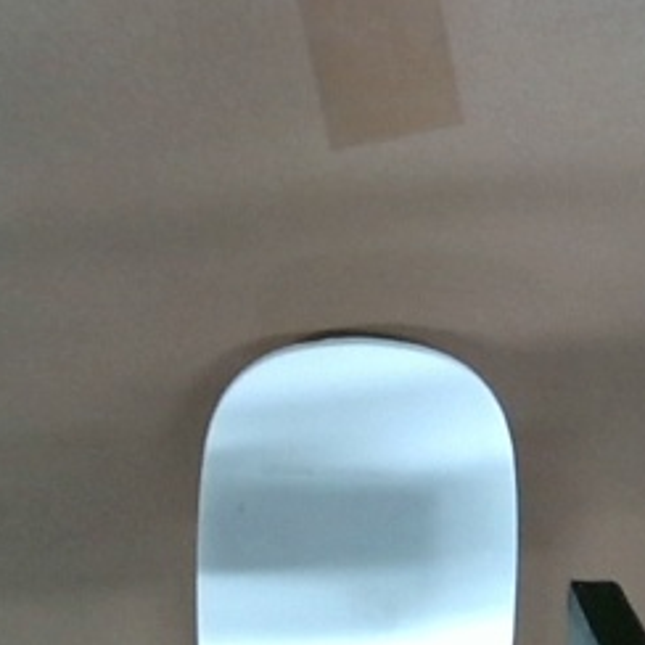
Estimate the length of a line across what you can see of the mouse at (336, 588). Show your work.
True span ≈ 5.8 cm
Edges: (196, 588), (514, 588)
Span in pixels = 514 − 196 = 318 px
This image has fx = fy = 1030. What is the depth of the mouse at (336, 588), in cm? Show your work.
Depth = focal length × true span ÷ span in pixels = 1030 × 5.8 ÷ 318 = 18.8 cm
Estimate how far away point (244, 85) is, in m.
0.18
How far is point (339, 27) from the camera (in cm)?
17.7
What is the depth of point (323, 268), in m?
0.19
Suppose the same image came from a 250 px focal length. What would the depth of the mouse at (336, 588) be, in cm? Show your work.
Depth = focal length × true span ÷ span in pixels = 250 × 5.8 ÷ 318 = 4.6 cm
